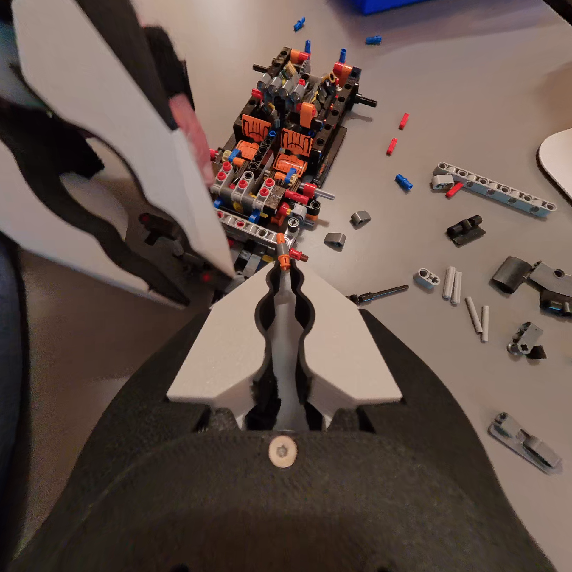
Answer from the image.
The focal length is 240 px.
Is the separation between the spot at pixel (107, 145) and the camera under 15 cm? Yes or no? Yes
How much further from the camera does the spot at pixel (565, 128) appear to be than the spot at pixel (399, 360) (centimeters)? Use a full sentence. The spot at pixel (565, 128) is more remote from the camera than the spot at pixel (399, 360) by 13.3 cm.
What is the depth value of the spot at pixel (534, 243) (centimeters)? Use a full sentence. Looking through the camera, the spot at pixel (534, 243) is about 17.6 cm away.
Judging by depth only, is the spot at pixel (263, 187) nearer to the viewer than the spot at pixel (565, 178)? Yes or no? Yes
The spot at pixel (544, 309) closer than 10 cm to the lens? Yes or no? No
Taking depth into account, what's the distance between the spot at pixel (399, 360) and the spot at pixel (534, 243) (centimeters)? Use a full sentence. Measured point to point, the spot at pixel (399, 360) and the spot at pixel (534, 243) are 18.7 cm apart.
